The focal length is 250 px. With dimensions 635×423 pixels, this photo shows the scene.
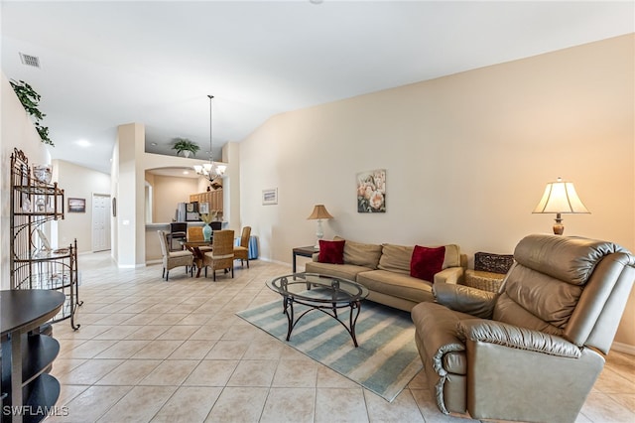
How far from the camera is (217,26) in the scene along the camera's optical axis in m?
2.69

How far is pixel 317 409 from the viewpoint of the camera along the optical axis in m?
1.65

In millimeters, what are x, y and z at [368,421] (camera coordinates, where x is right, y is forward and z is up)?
(314, 1557, -1290)

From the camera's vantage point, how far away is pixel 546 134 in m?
2.81

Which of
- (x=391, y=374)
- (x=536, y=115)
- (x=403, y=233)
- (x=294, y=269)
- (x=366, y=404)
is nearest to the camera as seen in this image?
(x=366, y=404)

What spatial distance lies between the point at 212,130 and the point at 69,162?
544 cm

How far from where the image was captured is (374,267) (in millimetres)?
3826

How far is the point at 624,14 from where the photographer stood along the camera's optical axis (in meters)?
2.23

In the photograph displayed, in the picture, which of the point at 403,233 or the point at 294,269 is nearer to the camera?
the point at 403,233

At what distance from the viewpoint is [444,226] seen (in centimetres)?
353

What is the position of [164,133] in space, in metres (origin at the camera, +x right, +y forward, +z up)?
(-4.01, 6.63, 2.04)

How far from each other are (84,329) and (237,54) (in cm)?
364

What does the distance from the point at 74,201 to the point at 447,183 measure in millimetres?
10739

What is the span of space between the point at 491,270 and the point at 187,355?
3409 mm

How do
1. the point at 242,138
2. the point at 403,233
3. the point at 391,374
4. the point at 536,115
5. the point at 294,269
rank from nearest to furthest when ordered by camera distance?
the point at 391,374 < the point at 536,115 < the point at 403,233 < the point at 294,269 < the point at 242,138

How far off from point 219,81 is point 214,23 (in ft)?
4.86

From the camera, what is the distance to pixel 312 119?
5223 millimetres

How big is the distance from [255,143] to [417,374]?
20.3 ft

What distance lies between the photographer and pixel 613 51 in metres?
2.44

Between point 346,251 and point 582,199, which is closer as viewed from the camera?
point 582,199

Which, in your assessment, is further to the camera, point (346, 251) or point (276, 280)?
point (346, 251)

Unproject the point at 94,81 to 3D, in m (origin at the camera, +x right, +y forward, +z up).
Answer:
(-3.71, 4.21, 2.15)

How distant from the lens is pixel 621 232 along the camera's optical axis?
242cm
